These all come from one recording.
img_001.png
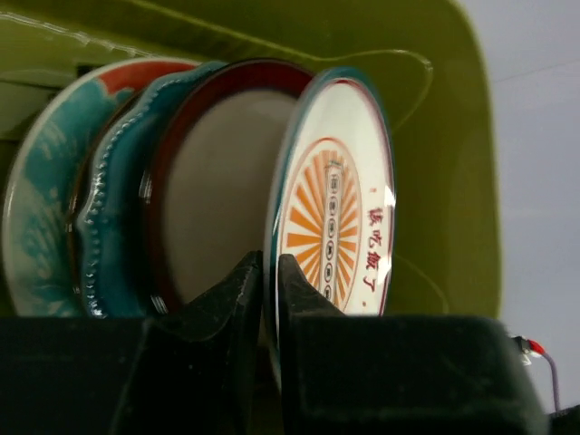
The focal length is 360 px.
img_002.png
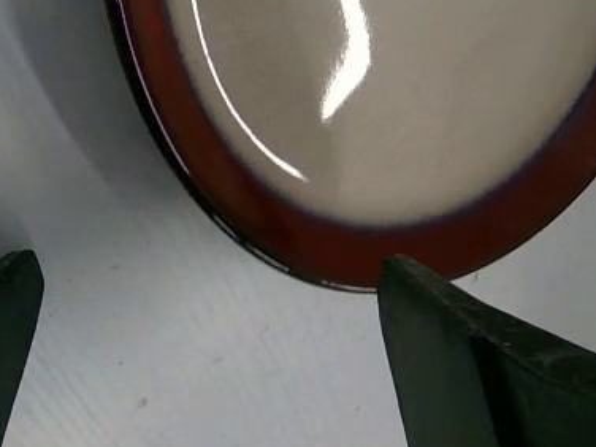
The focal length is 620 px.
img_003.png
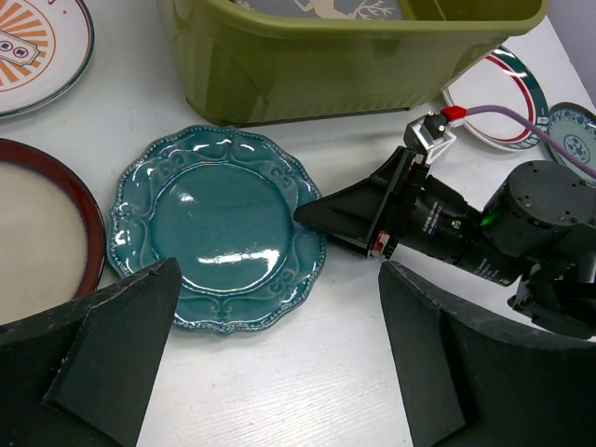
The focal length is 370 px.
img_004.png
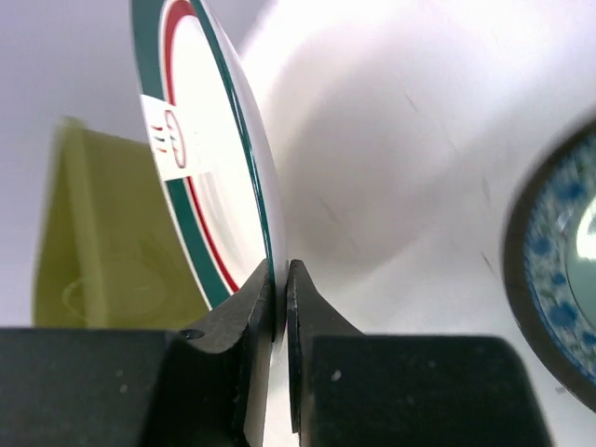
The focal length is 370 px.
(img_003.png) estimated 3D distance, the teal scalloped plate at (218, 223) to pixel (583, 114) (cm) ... 62.2
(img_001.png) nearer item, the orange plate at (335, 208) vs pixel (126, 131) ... pixel (126, 131)
